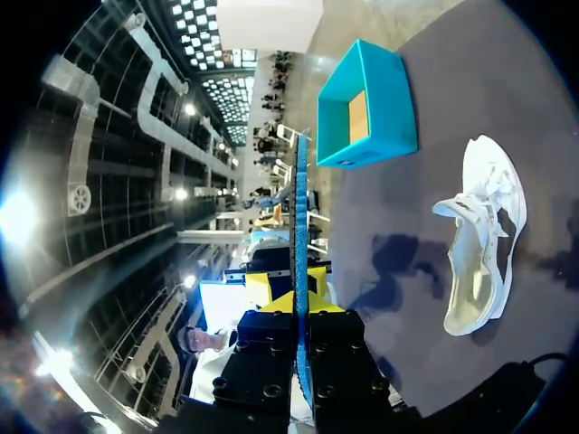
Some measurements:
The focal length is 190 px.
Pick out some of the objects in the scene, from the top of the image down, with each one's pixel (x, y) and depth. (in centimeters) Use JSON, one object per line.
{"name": "teal storage bin", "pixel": [372, 68], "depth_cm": 30.5}
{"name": "white folding chair", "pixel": [289, 135], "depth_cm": 433.8}

